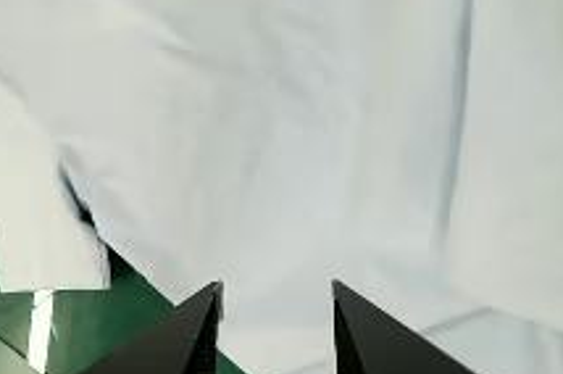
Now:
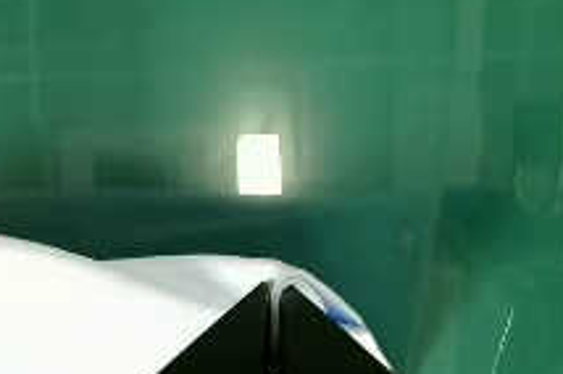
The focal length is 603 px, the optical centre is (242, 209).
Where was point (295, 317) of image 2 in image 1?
on the gripper
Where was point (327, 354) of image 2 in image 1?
on the gripper
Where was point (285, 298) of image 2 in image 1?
on the gripper
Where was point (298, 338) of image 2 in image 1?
on the gripper
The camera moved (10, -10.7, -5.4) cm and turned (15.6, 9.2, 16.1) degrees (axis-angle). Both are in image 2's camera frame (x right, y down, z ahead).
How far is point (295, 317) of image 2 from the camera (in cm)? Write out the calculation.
Same point in image 1: it moves with the camera, so can't triangulate
Depth ≈ 14.2 cm
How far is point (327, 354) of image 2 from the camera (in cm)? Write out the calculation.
Same point in image 1: it moves with the camera, so can't triangulate
Depth ≈ 12.2 cm
